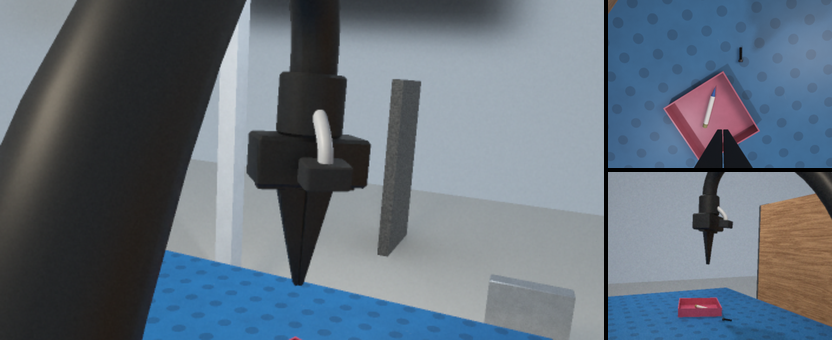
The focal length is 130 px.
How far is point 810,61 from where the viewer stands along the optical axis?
0.911 feet

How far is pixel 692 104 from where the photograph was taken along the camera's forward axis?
282 millimetres

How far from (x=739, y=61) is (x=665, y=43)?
0.507ft

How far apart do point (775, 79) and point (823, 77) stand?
0.332ft

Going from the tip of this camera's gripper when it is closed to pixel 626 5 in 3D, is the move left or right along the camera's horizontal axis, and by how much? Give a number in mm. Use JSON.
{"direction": "left", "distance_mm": 187}

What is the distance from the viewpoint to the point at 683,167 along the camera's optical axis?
0.300 m

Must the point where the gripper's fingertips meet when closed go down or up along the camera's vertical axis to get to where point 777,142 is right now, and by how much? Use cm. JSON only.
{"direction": "down", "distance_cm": 8.4}

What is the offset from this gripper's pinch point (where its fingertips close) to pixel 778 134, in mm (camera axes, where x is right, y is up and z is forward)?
(127, -67, 172)

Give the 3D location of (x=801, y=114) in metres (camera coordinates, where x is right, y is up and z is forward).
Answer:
(0.178, -0.066, 0.289)

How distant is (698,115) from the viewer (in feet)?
0.934

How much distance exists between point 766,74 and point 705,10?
0.589 feet

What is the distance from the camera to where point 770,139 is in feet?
0.966

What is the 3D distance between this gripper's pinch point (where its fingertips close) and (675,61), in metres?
0.203

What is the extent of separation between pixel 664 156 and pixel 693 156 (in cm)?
6.3

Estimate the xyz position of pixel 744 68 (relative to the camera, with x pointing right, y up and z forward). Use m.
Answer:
(0.051, 0.032, 0.278)

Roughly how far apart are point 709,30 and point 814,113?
283 millimetres

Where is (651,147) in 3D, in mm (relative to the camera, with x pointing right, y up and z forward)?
(-150, -141, 294)

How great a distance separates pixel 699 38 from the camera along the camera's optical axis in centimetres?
27.1

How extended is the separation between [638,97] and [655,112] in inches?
1.85

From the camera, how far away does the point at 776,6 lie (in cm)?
26.6

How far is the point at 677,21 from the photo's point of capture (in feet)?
0.878

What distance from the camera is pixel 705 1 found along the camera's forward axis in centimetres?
26.4

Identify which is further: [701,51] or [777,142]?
[777,142]
